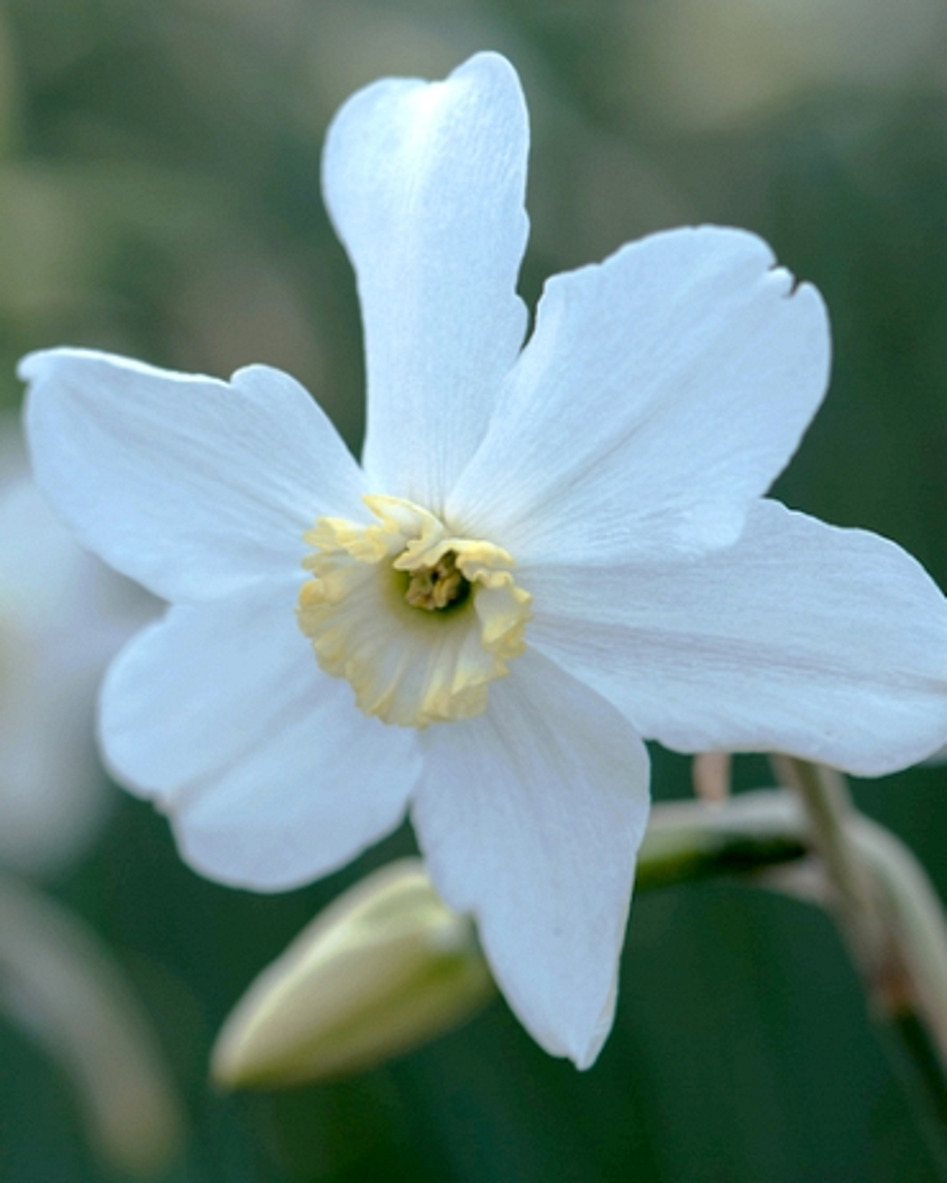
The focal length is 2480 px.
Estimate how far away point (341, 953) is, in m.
0.165
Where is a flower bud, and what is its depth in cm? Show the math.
Location: (357, 987)
Edge pixels: (213, 1076), (467, 917)
Size in pixels = √((467 − 213)² + (1076 − 917)²) = 300 px
Actual size ≈ 2.0 cm
Depth = focal length × actual size ÷ size in pixels = 2480 × 2.0 ÷ 300 = 16.5 cm
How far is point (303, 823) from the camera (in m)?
0.152
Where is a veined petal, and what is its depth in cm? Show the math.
Location: (431, 259)
Edge pixels: (426, 505), (436, 85)
Size in pixels = √((436 − 426)² + (505 − 85)²) = 420 px
Actual size ≈ 2.4 cm
Depth = focal length × actual size ÷ size in pixels = 2480 × 2.4 ÷ 420 = 14.2 cm
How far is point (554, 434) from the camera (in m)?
0.139
